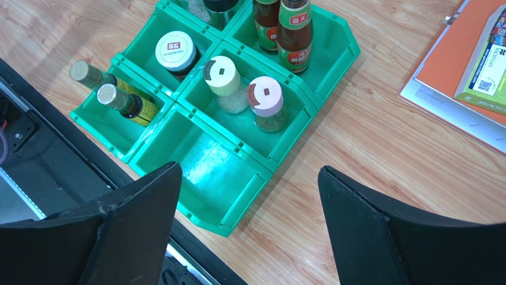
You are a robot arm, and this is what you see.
the white-capped jar at (222,76) camera range - 35 centimetres
the white-capped jar at (222,76) est. width - 5 centimetres
